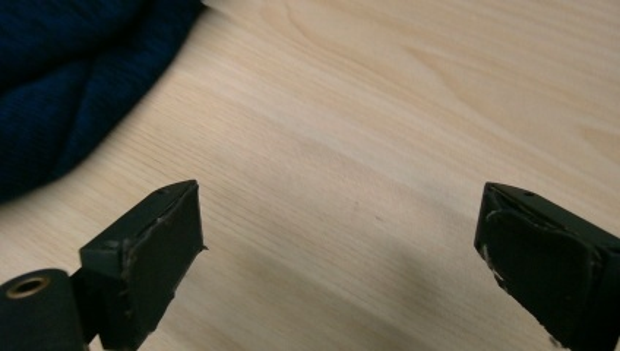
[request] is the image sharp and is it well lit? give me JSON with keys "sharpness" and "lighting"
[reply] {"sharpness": "somewhat soft", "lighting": "dim indoor light, still readable"}
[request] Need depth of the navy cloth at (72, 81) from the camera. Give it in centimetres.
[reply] 13.0
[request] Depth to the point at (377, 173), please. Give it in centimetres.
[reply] 13.4
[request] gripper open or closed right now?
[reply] open, jaws wide apart
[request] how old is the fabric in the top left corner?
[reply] Can't tell its age from a photo.
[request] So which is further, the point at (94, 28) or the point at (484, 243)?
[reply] point at (94, 28)
